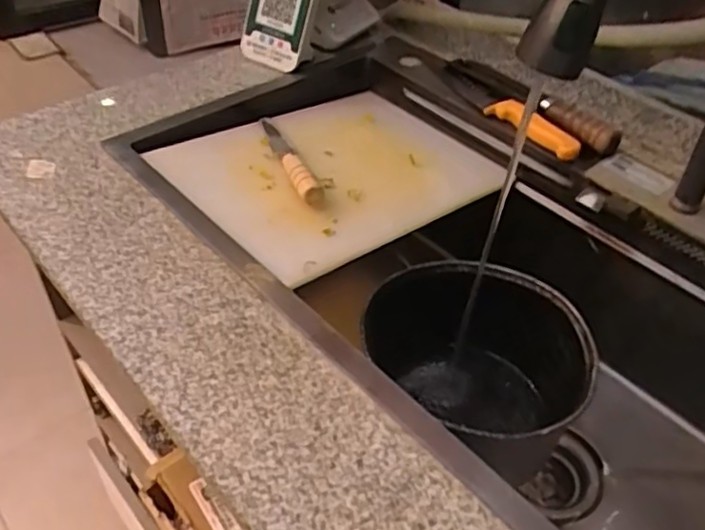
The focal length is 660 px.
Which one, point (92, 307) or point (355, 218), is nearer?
point (92, 307)

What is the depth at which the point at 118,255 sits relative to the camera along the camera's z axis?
62.1cm

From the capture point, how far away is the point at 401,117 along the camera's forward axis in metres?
0.85

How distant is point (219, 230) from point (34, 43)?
2.01 meters

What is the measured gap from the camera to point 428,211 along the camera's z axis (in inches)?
27.79

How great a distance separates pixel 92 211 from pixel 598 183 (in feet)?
1.73

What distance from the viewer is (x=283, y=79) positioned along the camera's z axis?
822mm

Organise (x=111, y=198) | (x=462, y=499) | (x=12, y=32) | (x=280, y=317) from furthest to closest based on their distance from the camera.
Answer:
(x=12, y=32) > (x=111, y=198) > (x=280, y=317) > (x=462, y=499)

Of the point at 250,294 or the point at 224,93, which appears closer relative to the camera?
the point at 250,294

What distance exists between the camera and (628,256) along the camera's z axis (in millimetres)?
751

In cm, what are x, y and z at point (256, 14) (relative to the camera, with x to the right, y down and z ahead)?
(-11.8, -30.9, 82.2)

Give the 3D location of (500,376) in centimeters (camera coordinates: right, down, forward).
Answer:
(17.0, 12.8, 76.4)

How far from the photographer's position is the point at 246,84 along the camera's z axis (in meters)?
0.82

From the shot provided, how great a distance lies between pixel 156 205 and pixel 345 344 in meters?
0.26

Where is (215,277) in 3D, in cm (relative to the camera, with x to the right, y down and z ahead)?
(-12.5, 1.2, 60.5)

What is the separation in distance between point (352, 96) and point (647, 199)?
38.7 cm

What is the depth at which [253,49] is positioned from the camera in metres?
0.84

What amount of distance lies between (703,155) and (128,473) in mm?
930

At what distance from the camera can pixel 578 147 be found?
0.73 meters

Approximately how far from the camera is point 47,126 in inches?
29.95

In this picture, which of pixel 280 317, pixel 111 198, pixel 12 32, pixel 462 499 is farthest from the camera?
pixel 12 32

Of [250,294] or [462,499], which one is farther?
[250,294]

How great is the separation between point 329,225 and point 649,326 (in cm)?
38.8
